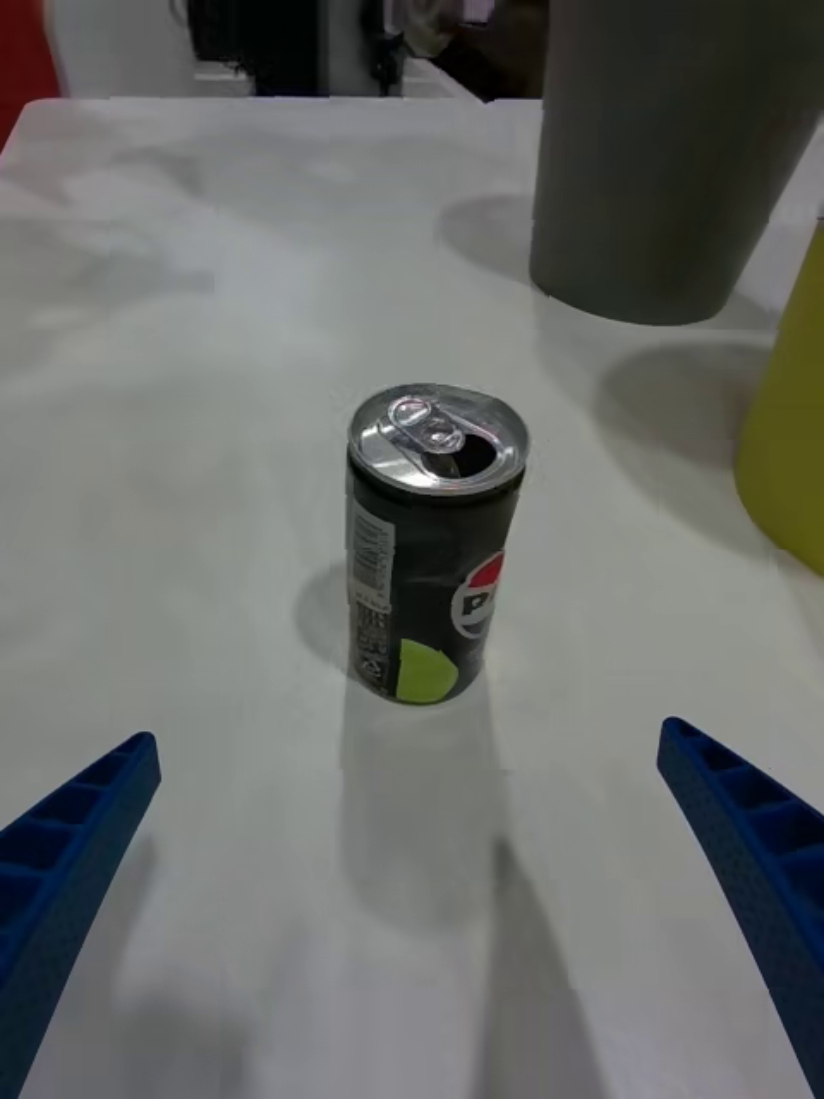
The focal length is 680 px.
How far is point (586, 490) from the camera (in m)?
0.335
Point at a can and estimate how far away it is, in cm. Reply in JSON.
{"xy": [430, 498], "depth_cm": 17.4}
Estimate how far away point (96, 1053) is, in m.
0.163
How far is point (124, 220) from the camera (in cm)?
54.9
